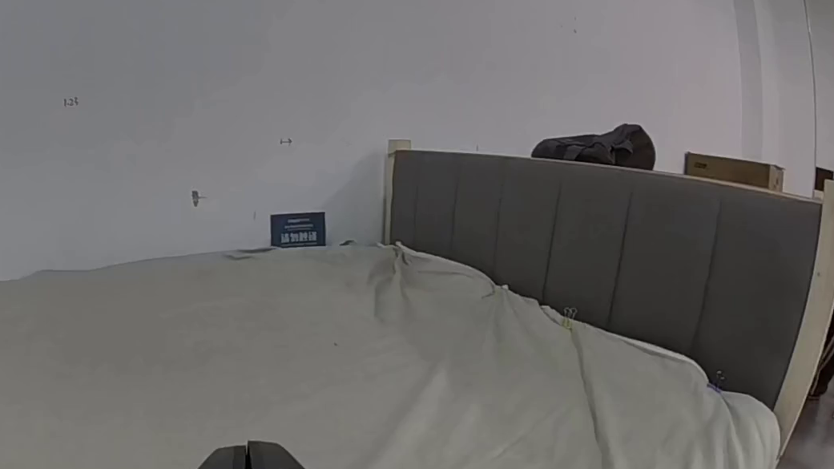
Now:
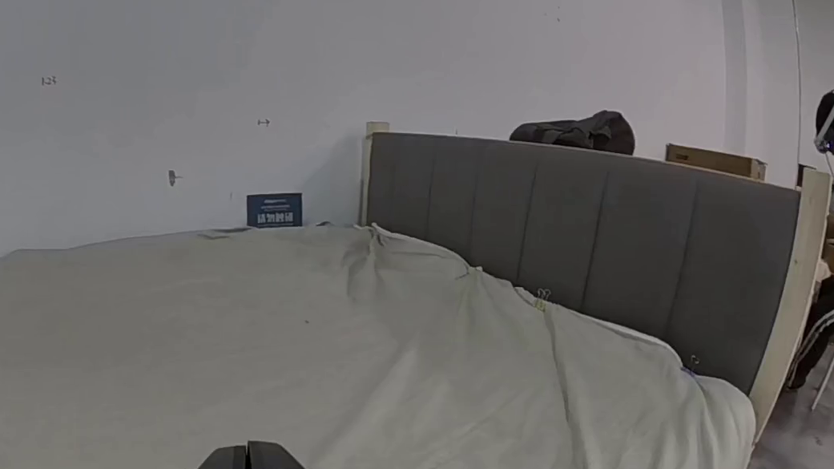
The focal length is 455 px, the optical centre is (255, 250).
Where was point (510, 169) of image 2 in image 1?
[533, 186]
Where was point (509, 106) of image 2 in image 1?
[530, 120]
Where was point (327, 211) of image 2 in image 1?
[350, 230]
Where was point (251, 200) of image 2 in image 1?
[274, 220]
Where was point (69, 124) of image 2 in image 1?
[91, 145]
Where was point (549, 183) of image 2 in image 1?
[574, 200]
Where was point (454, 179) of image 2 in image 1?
[478, 196]
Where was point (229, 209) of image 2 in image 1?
[253, 229]
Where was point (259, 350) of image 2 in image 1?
[289, 374]
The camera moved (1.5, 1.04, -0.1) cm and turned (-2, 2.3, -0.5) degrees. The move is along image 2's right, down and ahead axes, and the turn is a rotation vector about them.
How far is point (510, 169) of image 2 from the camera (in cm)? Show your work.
In image 1: (533, 186)
Lens distortion: too large to triangulate
Depth by eye ≈ 77.9 cm
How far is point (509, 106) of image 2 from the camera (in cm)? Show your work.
In image 1: (530, 120)
Lens distortion: too large to triangulate
Depth by eye ≈ 155.5 cm
